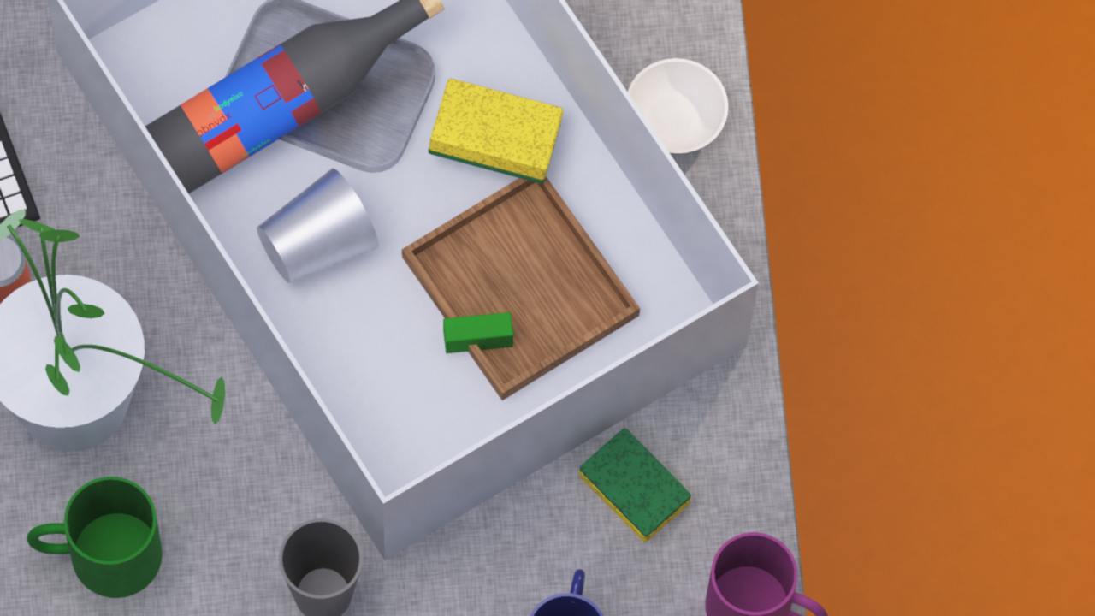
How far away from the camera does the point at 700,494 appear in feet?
14.701

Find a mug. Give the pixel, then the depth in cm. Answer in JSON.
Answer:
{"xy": [108, 536], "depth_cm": 444.8}

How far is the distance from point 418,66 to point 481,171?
12.3 cm

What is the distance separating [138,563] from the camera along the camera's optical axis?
4.360 metres

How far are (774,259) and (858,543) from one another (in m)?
0.341

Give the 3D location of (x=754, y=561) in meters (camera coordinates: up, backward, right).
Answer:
(-0.234, -4.438, 0.191)

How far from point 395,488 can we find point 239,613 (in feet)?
0.615

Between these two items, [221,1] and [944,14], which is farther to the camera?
[944,14]

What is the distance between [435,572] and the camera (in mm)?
4448

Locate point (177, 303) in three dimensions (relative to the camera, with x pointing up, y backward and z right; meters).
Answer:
(0.004, -4.535, -0.349)

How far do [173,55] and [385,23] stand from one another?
0.224 m

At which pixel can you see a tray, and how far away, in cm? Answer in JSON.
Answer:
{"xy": [524, 279], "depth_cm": 454.5}

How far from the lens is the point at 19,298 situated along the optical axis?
4.391 meters

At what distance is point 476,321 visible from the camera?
14.742 ft

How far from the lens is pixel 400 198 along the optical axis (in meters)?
4.574

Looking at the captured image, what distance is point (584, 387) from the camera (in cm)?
434.1

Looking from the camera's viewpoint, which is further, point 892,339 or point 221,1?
point 892,339

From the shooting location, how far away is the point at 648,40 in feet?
15.226
